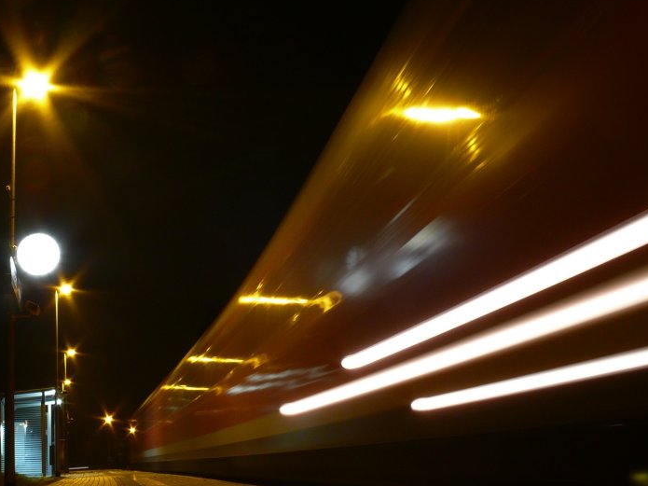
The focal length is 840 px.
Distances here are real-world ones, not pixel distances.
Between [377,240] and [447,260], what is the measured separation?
1.23 m

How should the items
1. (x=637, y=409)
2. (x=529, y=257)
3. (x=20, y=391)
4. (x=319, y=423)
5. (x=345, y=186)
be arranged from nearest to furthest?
(x=637, y=409) < (x=529, y=257) < (x=345, y=186) < (x=319, y=423) < (x=20, y=391)

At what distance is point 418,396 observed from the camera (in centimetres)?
667

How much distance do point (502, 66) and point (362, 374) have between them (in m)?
3.99

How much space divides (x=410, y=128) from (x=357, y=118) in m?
1.07

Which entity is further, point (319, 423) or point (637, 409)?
point (319, 423)

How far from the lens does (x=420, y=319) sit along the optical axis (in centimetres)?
648

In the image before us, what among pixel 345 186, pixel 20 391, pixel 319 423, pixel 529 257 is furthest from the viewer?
pixel 20 391

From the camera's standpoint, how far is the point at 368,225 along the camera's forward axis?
23.0 ft

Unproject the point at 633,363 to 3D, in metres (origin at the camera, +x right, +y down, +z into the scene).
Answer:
(1.47, 0.57, 4.01)

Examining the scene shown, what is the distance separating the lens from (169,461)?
30.9 m

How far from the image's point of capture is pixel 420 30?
5.53 meters

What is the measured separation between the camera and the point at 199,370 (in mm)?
19108

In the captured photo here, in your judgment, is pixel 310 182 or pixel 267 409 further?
pixel 267 409

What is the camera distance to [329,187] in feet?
25.6

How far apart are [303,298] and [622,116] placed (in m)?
5.91

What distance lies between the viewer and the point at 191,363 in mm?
21055

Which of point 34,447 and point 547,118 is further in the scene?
point 34,447

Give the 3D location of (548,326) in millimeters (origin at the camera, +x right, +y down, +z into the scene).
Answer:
(1259, 465, 4737)

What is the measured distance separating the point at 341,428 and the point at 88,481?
18174 millimetres

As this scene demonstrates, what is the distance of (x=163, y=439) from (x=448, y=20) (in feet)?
92.9

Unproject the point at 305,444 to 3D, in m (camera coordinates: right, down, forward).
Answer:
(-0.23, 2.47, 10.32)

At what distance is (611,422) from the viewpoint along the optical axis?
4.32m
